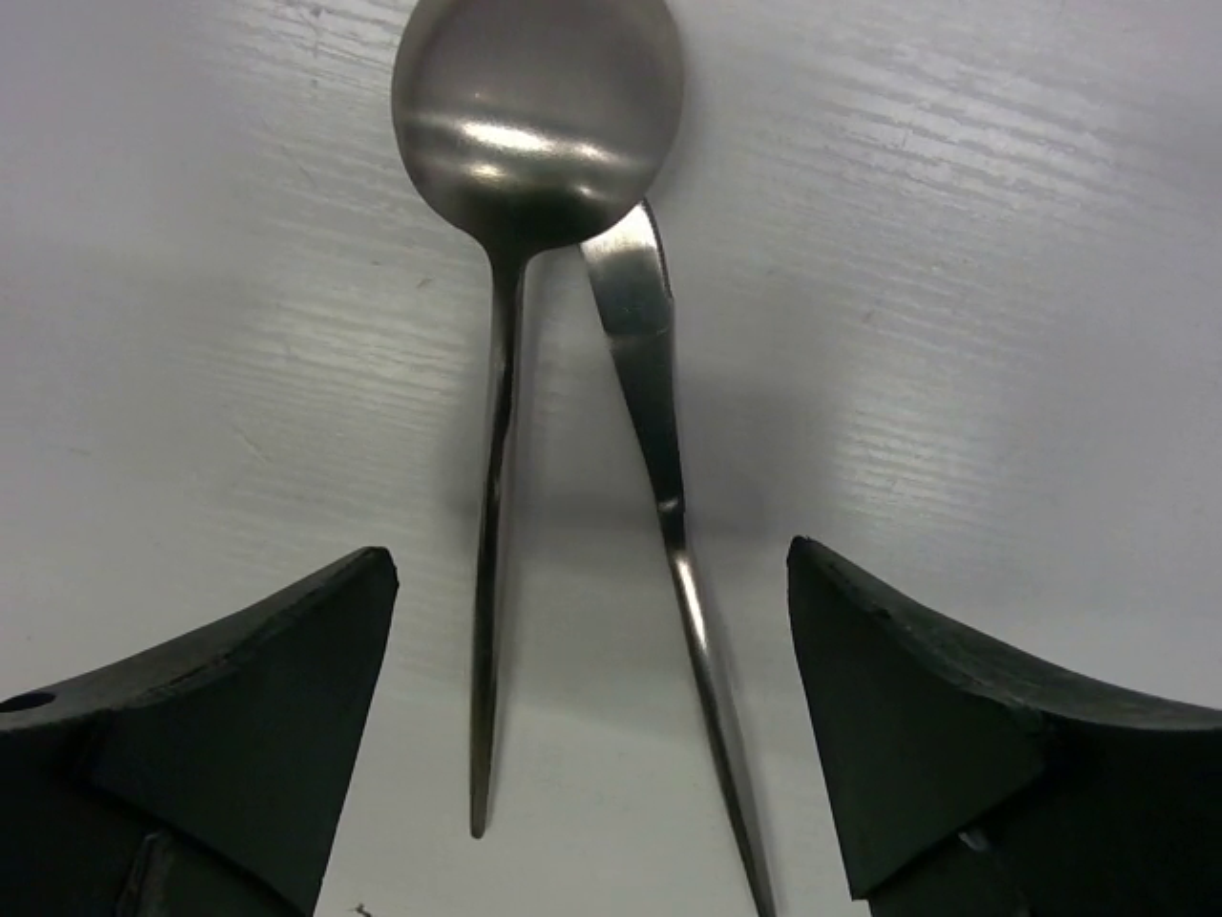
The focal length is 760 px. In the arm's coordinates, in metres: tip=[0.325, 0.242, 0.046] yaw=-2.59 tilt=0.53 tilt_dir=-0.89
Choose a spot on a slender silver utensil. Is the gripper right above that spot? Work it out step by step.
Slender silver utensil: at (625, 258)
Going straight down, the gripper lands at: (598, 520)
Offset right in the image ~ 0.008 m
Offset up in the image ~ 0.056 m
Image right, in the arm's axes = (cos(yaw), sin(yaw)) = (cos(-2.59), sin(-2.59)) = (-0.852, -0.524)
Image up, in the arm's axes = (-sin(yaw), cos(yaw)) = (0.524, -0.852)
Move = offset right * image right + offset up * image up = 0.008 * (-0.852, -0.524) + 0.056 * (0.524, -0.852) = (0.023, -0.052) m
New position = tip + move = (0.325, 0.242) + (0.023, -0.052) = (0.348, 0.190) m
Distance to move = sqrt(0.023**2 + (-0.052)**2) = 0.057 m
Lined up (within 0.02 m)? 0.057 >= 0.02, so no
